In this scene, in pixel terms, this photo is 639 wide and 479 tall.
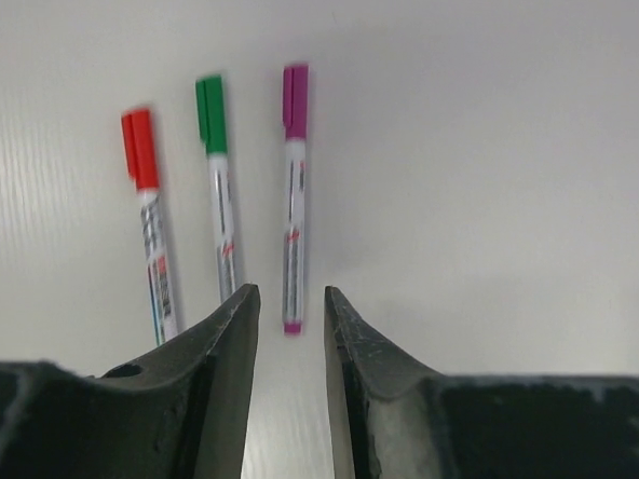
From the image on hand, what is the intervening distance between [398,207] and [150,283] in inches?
5.30

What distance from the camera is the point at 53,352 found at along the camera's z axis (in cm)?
19.9

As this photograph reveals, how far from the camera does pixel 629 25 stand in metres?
0.264

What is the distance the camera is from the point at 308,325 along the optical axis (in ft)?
0.731

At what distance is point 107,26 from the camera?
0.206 m

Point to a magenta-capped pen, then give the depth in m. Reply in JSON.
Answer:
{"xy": [294, 220], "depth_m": 0.221}

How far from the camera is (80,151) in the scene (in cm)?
20.3

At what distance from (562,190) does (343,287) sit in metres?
0.145

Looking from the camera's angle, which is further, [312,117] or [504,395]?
[312,117]

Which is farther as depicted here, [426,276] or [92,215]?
[426,276]

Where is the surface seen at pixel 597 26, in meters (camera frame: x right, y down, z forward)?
(0.169, -0.129, 0.260)

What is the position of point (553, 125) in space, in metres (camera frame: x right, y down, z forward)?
(0.138, -0.067, 0.253)

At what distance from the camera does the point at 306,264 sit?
22.3cm

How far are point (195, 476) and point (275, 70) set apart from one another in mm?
198

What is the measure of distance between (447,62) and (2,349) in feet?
0.899

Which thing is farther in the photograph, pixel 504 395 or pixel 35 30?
pixel 35 30

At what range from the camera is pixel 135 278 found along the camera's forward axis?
0.206 metres

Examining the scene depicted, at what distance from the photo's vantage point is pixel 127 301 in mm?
206

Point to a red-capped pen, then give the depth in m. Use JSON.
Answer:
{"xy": [153, 242], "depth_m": 0.201}

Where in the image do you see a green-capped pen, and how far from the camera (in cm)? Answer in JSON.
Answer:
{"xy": [221, 220], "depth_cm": 21.0}
